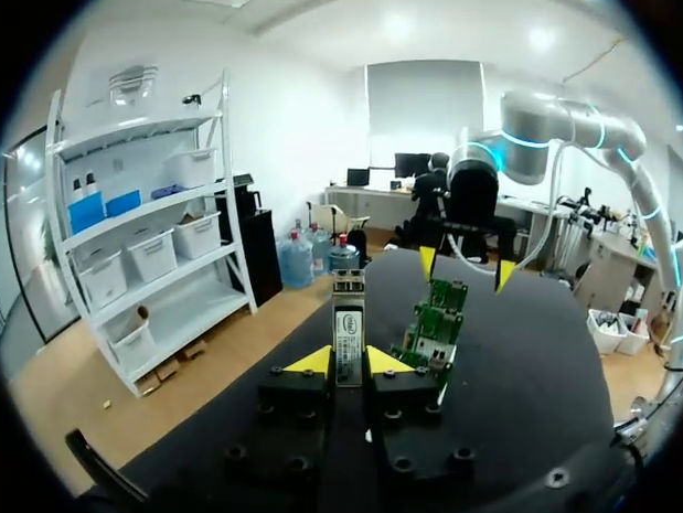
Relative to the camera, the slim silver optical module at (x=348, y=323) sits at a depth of 0.10m.
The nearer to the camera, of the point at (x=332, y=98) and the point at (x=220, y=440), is the point at (x=220, y=440).
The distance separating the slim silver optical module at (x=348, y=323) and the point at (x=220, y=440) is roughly 0.31m.
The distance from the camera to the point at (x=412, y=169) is 2.59m.
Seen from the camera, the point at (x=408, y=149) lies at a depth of 2.80m.
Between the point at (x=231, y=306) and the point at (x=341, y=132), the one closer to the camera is the point at (x=231, y=306).
